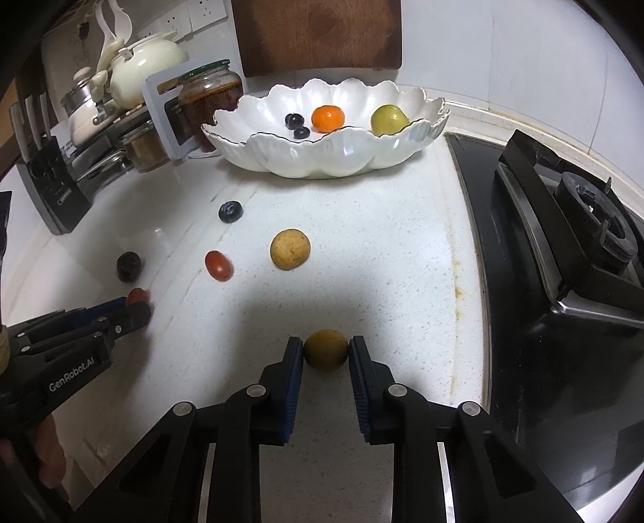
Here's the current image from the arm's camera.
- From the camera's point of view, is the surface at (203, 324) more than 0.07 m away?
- yes
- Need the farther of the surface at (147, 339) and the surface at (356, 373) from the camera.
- the surface at (147, 339)
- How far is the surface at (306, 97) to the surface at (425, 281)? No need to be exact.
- 0.35 m
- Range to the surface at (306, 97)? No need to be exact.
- 0.32 m
